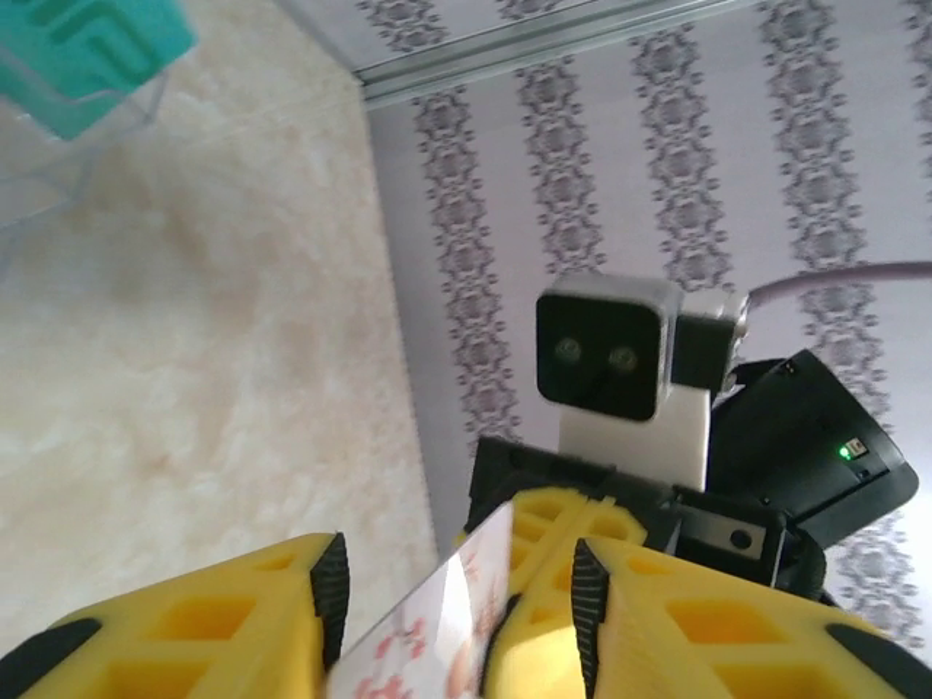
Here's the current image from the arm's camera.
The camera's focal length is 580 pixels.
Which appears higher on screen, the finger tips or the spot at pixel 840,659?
the finger tips
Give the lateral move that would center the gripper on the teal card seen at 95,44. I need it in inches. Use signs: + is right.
-4.2
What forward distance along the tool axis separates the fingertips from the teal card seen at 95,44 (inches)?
4.6
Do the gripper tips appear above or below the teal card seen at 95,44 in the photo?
below
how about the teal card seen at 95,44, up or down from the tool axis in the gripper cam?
up
